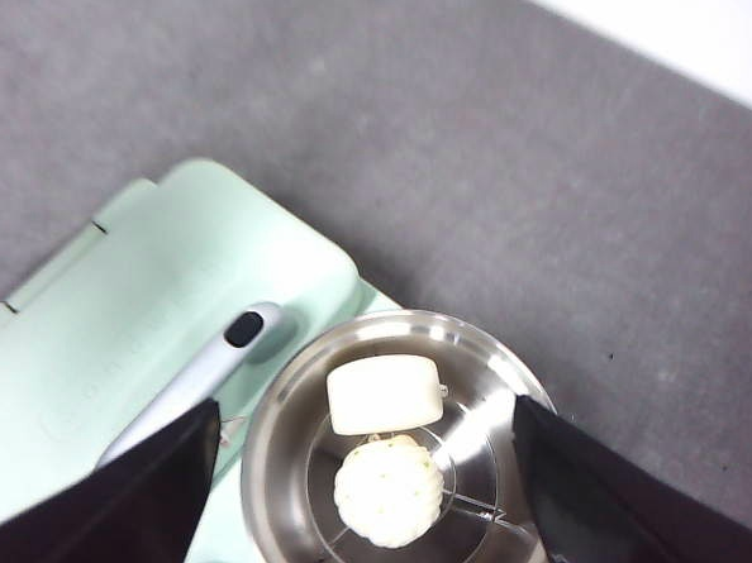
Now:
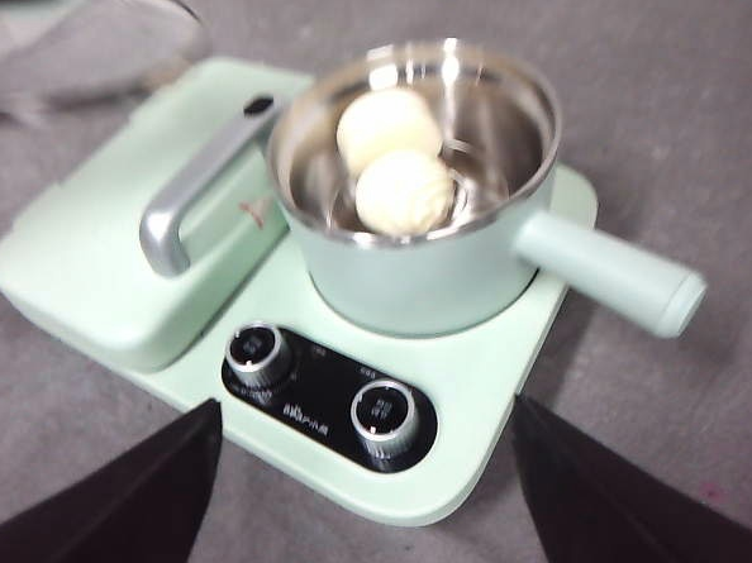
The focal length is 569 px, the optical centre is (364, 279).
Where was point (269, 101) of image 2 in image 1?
[256, 326]
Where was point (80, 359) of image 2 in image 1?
hidden
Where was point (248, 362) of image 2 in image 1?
out of view
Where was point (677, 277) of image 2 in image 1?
out of view
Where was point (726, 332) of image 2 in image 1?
out of view
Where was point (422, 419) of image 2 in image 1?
out of view
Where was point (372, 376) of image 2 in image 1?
out of view
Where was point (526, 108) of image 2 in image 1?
hidden
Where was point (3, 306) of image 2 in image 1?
out of view
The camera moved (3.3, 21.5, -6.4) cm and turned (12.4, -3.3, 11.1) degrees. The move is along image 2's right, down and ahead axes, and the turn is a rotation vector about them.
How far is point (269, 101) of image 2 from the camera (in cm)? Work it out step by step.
Match in image 1: (256, 326)
Lens distortion: small
With the camera's turn undone = (256, 326) rotated by (-12.4, 3.3, -11.1) degrees = (309, 470)
Disparity in y = 470 - 101 = 369 px
Pixels from centre = 470 - 279 = 191 px
Depth = (focal length * move down - pixels from centre * move ahead) / disparity = (569 * 21.5 - 191 * (-6.4)) / 369 = (12233.5 - (-1222.4)) / 369 = 13455.9 / 369 = 36.5 cm
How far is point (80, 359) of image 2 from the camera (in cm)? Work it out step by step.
Match in image 1: hidden, so can't triangulate
Depth ≈ 43.2 cm
